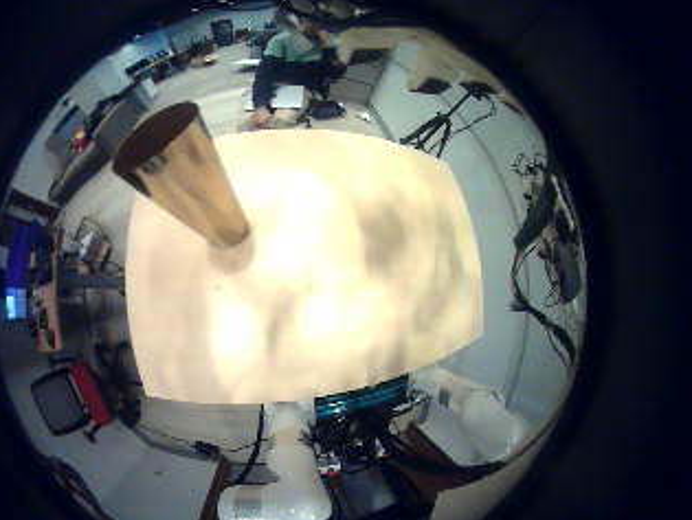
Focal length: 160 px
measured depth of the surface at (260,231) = 33.6 cm.
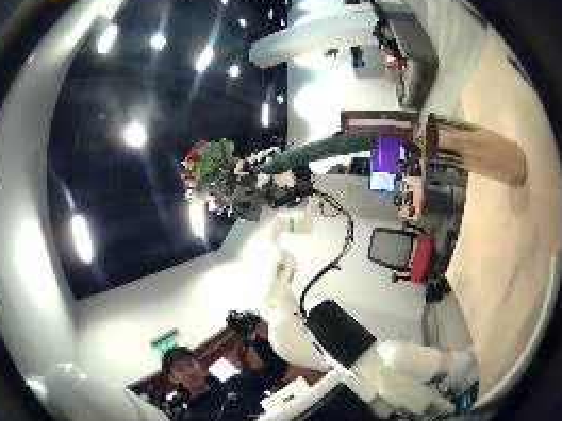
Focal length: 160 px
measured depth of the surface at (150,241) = 207.4 cm.
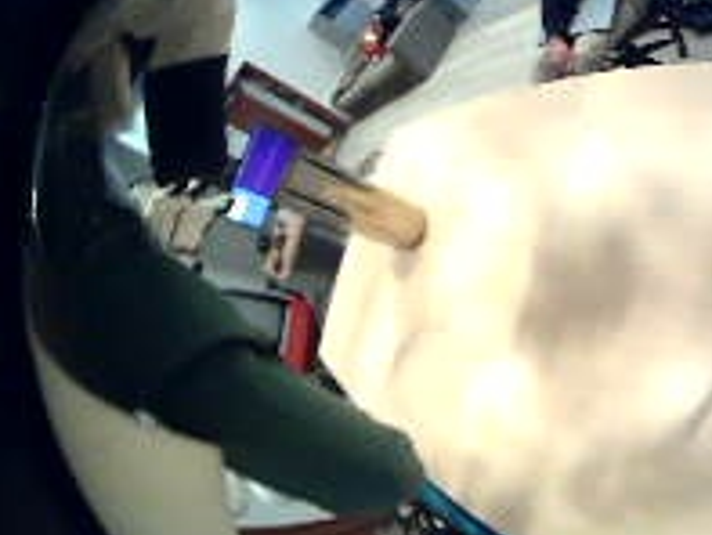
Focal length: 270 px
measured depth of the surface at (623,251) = 19.8 cm.
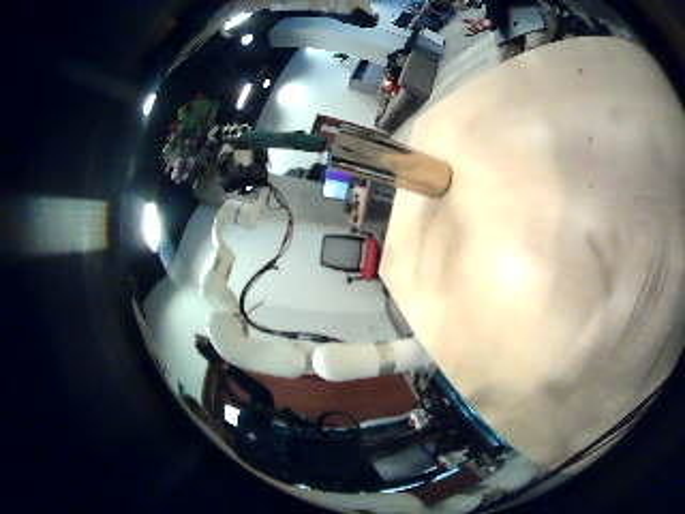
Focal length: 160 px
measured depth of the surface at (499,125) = 26.9 cm.
